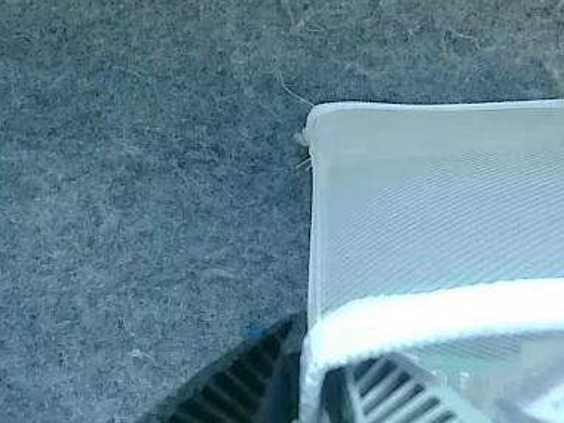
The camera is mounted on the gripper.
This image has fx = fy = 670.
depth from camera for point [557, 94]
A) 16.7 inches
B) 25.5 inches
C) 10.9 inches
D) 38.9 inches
C)
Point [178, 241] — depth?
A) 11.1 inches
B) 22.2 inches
A)
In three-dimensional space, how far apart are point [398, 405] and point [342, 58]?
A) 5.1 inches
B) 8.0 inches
B)
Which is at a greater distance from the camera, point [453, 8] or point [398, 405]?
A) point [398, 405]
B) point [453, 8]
B)
